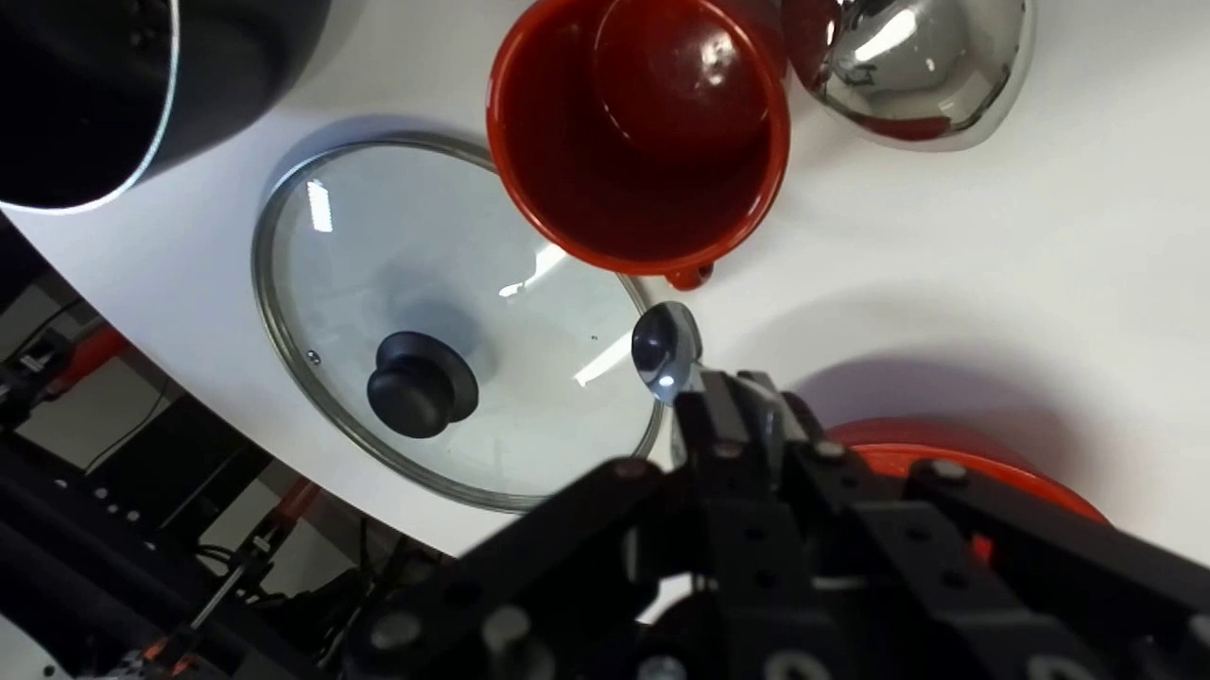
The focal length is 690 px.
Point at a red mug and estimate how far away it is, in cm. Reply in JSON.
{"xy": [640, 111], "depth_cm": 27.8}
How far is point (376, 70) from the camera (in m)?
0.311
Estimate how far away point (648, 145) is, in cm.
28.4
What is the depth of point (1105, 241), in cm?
26.4
